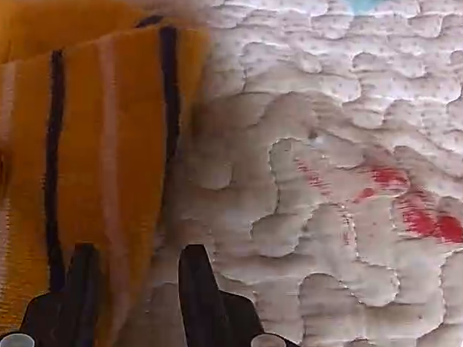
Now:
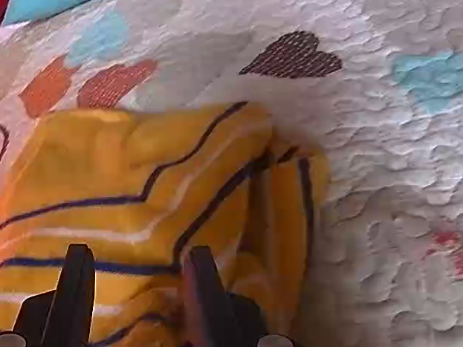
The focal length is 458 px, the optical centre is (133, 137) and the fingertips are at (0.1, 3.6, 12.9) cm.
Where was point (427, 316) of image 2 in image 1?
[354, 285]
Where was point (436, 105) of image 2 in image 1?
[360, 3]
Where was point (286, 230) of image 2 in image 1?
[136, 121]
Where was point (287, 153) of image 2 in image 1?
[146, 21]
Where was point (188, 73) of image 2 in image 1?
out of view
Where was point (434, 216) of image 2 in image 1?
[366, 143]
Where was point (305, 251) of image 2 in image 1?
[165, 160]
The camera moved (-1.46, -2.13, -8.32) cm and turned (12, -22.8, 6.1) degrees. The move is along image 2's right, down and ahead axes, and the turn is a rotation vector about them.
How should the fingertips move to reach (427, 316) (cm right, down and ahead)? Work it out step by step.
Same point in image 1: (354, 285)
Lens distortion: too large to triangulate
Depth ≈ 15.9 cm
Right of the camera ≈ 12.9 cm
Down from the camera ≈ 7.9 cm
From the fingertips = (right, down, depth) - fingertips = (12.9, 7.9, 15.9) - (0.1, 3.6, 12.9) = (12.8, 4.3, 3.0) cm
If I closed now, would that point be between the fingertips? no
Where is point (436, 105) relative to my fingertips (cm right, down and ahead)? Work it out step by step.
Same point in image 1: (360, 3)
Lens distortion: too large to triangulate
Depth ≈ 22.1 cm
Right of the camera ≈ 17.5 cm
Down from the camera ≈ -1.9 cm
From the fingertips = (right, down, depth) - fingertips = (17.5, -1.9, 22.1) - (0.1, 3.6, 12.9) = (17.4, -5.5, 9.2) cm
If I closed now, would that point be between the fingertips? no
